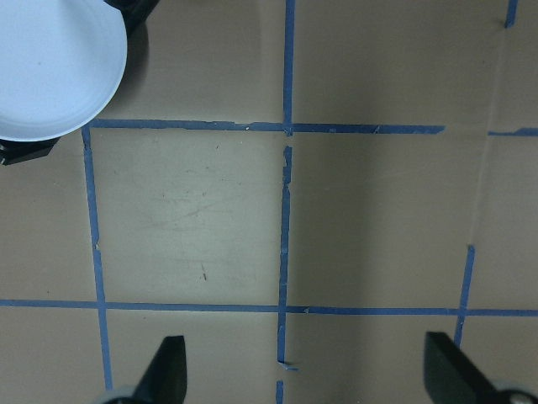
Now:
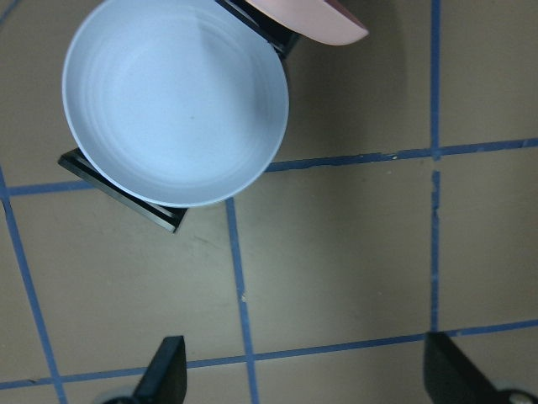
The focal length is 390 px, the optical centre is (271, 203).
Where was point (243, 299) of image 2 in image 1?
[96, 247]
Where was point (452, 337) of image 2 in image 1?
[301, 313]
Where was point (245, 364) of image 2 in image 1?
[96, 310]
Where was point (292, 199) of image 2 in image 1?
[147, 156]
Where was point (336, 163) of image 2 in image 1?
[190, 126]
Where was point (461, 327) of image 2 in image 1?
[310, 305]
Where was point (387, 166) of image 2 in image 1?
[240, 136]
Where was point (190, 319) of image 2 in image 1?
[45, 259]
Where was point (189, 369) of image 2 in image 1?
[43, 308]
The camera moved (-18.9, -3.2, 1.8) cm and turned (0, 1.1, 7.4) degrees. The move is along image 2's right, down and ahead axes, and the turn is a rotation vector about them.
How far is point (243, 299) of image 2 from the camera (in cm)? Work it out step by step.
Same point in image 1: (96, 247)
Lens distortion: small
Without the rotation = (96, 247) rotated by (0, -1.1, -7.4) degrees = (94, 270)
Disparity in x = 94 - 243 = -149 px
Pixels from centre = 94 - 271 = -177 px
Depth = (focal length · move right - pixels from centre · move ahead) / disparity = (390 · (-18.9) - (-177) · 1.8) / (-149) = (-7371 - (-318.6)) / (-149) = -7052.4 / (-149) = 47.3 cm
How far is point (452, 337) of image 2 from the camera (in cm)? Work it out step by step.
Same point in image 1: (301, 313)
Lens distortion: small
Without the rotation = (301, 313) rotated by (0, -1.1, -7.4) degrees = (307, 309)
Disparity in x = 307 - 452 = -145 px
Pixels from centre = 307 - 271 = 36 px
Depth = (focal length · move right - pixels from centre · move ahead) / disparity = (390 · (-18.9) - 36 · 1.8) / (-145) = (-7371 - 64.8) / (-145) = -7435.8 / (-145) = 51.3 cm
